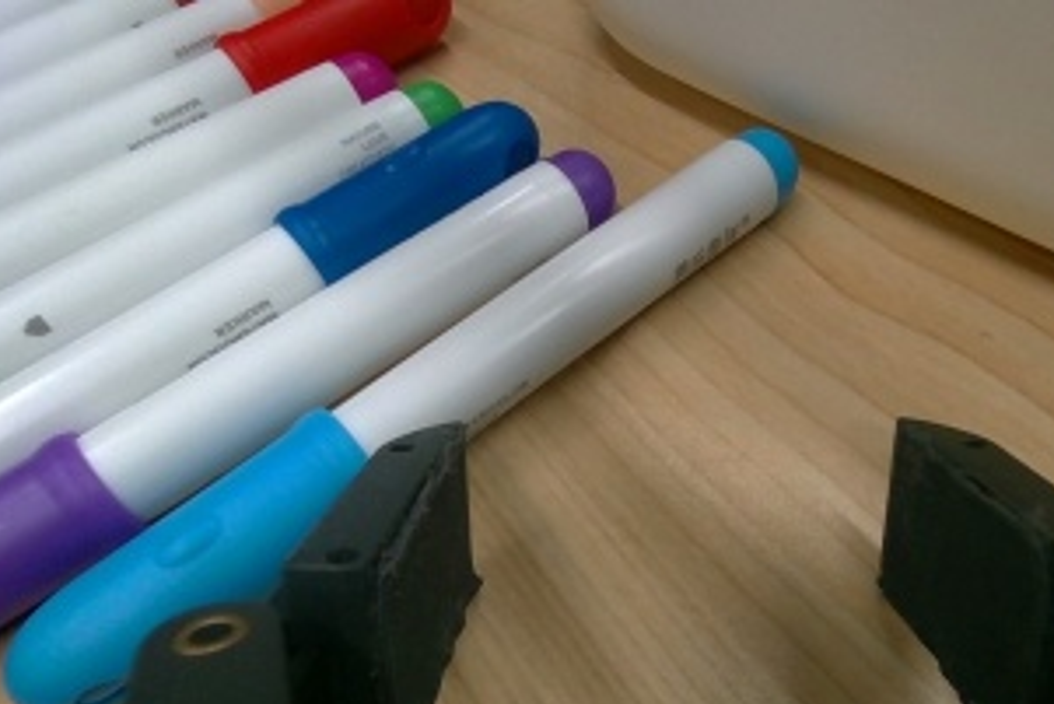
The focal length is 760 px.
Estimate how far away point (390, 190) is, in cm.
12.3
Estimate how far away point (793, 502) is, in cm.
11.2
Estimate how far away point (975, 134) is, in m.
0.124
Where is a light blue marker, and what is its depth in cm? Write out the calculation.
Position in the image: (541, 330)
Edges: (15, 698), (785, 149)
Size in pixels = √((785 - 15)² + (698 - 149)²) = 946 px
Real size ≈ 12.9 cm
Depth = focal length · real size / size in pixels = 760 · 12.9 / 946 = 10.4 cm
